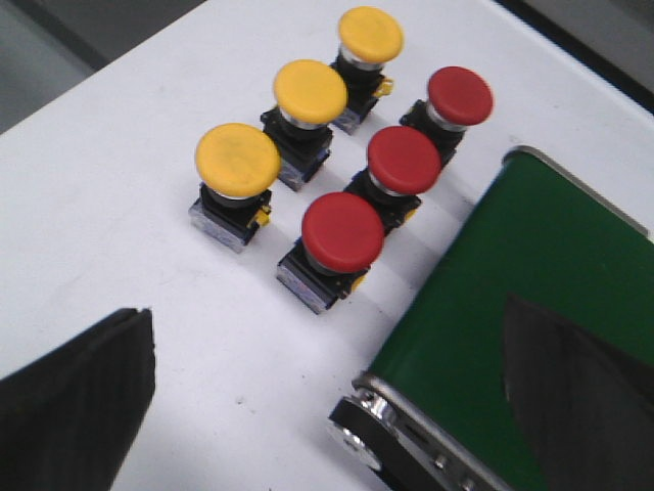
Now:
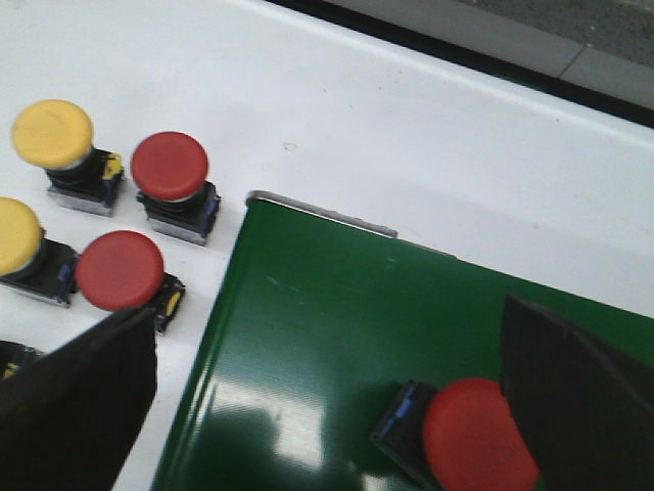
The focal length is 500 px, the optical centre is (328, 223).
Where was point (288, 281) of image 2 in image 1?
[539, 233]
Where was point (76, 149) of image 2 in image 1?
[387, 53]
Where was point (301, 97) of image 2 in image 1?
[535, 104]
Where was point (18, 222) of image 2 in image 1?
[337, 86]
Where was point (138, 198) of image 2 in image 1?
[402, 121]
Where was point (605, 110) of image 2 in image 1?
out of view
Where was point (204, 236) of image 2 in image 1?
hidden
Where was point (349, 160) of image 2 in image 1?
hidden
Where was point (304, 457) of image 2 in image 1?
hidden
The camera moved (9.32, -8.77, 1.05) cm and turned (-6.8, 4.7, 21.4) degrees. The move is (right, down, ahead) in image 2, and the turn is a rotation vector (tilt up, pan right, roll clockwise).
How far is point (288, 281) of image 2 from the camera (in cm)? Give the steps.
In image 1: (539, 233)
Lens distortion: small
With the camera's turn undone = (539, 233) rotated by (6.8, -4.7, -21.4) degrees = (474, 106)
Shift in x = 474 − 288 = 186 px
Pixels from centre = 474 − 328 = 146 px
Depth = (focal length × move right − pixels from centre × move ahead) / shift = (500 × 9.32 − 146 × 1.05) / 186 = (4660 − 153.3) / 186 = 4506.7 / 186 = 24.2 cm
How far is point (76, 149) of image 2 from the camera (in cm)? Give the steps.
In image 1: (387, 53)
Lens distortion: small
With the camera's turn undone = (387, 53) rotated by (6.8, -4.7, -21.4) degrees = (268, -18)
Shift in x = 268 − 76 = 192 px
Pixels from centre = 268 − 328 = -60 px
Depth = (focal length × move right − pixels from centre × move ahead) / shift = (500 × 9.32 − (-60) × 1.05) / 192 = (4660 − (-63)) / 192 = 4723 / 192 = 24.6 cm
